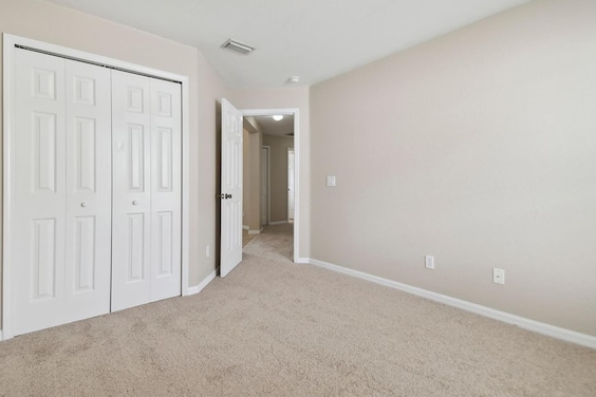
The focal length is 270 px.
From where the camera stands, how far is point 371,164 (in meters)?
3.01

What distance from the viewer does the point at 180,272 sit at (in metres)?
2.61

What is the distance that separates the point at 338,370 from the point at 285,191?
637 cm

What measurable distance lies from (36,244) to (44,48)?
4.61 feet

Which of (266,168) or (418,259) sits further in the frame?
(266,168)

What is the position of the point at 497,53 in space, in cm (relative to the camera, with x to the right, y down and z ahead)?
(157, -115, 210)

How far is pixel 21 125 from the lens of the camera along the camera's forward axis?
6.13 ft

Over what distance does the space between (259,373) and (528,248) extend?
205cm

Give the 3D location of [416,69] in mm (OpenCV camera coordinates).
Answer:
(1151, -1256, 2582)

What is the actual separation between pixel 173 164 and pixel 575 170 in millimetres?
3103

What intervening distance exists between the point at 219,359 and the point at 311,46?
2635mm

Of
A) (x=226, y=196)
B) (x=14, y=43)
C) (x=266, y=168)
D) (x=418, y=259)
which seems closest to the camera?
(x=14, y=43)

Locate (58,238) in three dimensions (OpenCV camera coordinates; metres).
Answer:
(-1.76, 0.29, 2.03)

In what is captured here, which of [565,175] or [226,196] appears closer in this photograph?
[565,175]

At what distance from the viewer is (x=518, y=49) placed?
6.56 ft

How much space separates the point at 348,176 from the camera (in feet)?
10.7

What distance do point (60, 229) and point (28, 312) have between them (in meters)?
0.58

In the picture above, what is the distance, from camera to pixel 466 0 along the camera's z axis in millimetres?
1904

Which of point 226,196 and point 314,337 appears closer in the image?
point 314,337

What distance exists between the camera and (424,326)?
2058 millimetres

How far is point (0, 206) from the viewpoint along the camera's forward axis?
182cm

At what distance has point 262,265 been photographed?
142 inches

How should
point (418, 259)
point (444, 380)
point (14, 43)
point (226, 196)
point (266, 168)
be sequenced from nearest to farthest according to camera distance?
point (444, 380), point (14, 43), point (418, 259), point (226, 196), point (266, 168)
